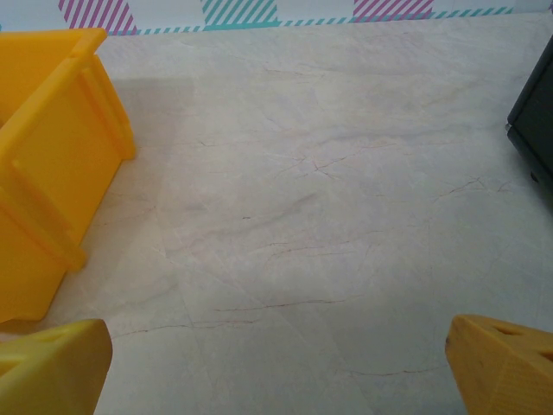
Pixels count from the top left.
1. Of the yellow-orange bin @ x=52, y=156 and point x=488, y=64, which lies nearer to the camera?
the yellow-orange bin @ x=52, y=156
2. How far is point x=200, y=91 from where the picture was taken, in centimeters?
about 29.7 cm
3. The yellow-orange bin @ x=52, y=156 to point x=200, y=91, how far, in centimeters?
about 15.7 cm
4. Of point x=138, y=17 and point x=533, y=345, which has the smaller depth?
point x=533, y=345
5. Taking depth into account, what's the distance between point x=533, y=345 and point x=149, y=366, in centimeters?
about 14.6 cm
